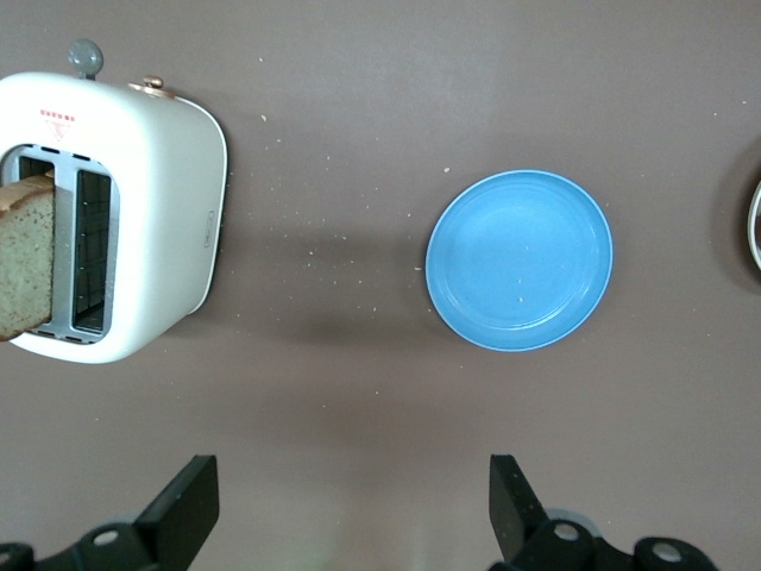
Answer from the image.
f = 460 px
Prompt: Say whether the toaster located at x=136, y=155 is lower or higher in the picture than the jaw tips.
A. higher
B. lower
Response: A. higher

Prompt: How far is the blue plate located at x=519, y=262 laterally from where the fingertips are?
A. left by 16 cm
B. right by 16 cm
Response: B. right by 16 cm

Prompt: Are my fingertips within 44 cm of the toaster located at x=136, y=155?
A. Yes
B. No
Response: A. Yes

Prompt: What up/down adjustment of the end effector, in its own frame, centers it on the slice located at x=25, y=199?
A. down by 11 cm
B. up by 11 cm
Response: B. up by 11 cm

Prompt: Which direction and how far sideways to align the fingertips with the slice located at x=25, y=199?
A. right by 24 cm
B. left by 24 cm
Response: B. left by 24 cm

